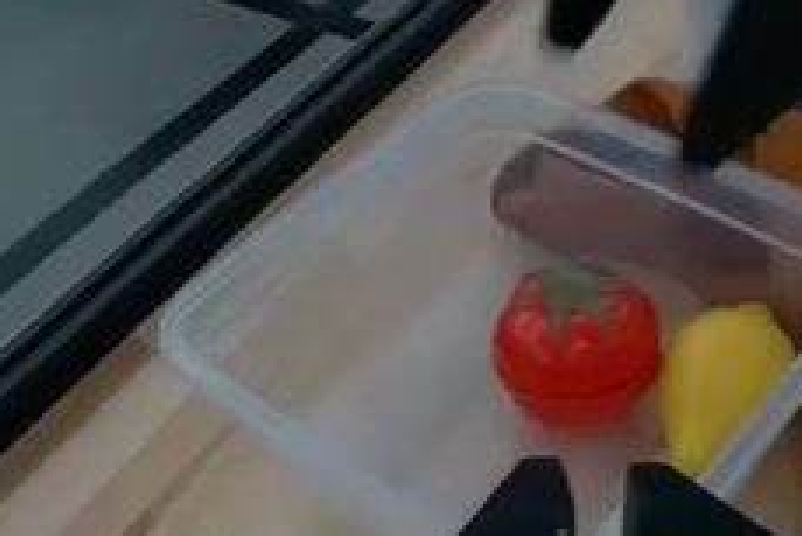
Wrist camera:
The true width of the red toy tomato at (576, 331) is 2 inches.
The photo places the red toy tomato at (576, 331) at a depth of 14 inches.
